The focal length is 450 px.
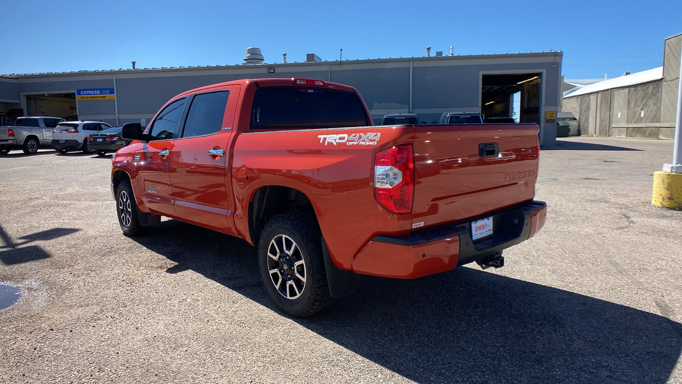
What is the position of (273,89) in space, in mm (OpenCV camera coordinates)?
(-659, -993, 4340)

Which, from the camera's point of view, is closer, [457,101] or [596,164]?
[596,164]

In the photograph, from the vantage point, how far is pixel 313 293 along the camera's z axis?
3.36 metres

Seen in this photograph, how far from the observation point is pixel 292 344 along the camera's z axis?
3227 mm

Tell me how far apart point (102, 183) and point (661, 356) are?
12313mm

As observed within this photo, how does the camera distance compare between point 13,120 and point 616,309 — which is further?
point 13,120

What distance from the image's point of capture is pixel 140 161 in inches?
219

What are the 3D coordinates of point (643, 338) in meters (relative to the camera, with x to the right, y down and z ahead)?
(2.16, 1.04, 3.20)

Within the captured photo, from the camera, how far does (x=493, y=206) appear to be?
3529 mm

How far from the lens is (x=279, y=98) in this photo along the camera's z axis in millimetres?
4375

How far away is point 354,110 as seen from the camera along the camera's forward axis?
4922mm

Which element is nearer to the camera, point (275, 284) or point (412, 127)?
point (412, 127)

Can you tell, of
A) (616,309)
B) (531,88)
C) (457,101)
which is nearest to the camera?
(616,309)

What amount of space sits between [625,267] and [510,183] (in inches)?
85.4

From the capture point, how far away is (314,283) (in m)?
3.33

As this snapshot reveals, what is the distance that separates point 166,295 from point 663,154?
2313cm

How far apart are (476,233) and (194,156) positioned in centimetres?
279

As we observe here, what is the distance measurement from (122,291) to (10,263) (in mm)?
1948

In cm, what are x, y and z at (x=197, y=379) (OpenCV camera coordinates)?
(-89, 117, 278)

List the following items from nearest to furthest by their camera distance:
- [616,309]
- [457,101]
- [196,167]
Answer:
[616,309] → [196,167] → [457,101]

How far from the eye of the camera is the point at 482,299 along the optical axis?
156 inches

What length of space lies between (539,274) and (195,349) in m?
3.41

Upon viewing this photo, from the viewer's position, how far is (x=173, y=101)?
532cm
